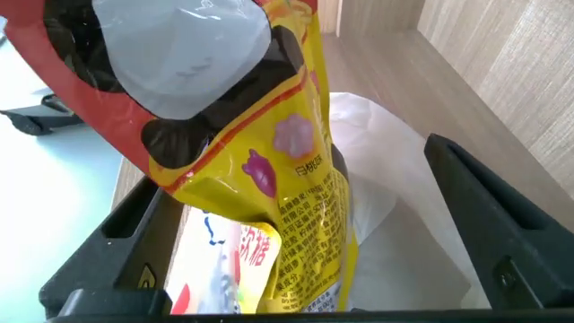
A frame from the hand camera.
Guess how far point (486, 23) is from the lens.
I'd say 0.358 meters.
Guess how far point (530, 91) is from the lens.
I'd say 0.314 meters.
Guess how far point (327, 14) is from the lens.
I'd say 0.489 meters.
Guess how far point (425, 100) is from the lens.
I'd say 0.393 meters.
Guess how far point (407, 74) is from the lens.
I'd say 0.429 meters.
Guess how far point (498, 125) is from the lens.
I'd say 0.354 meters.
